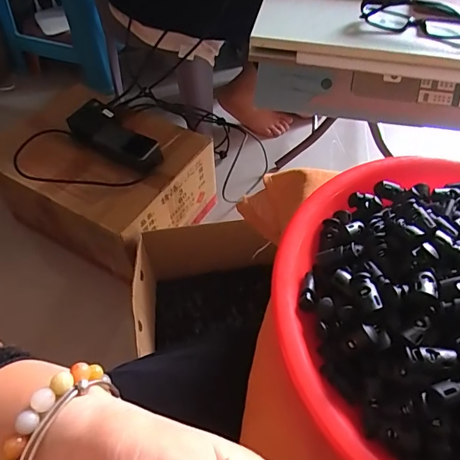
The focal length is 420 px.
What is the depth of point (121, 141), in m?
0.78
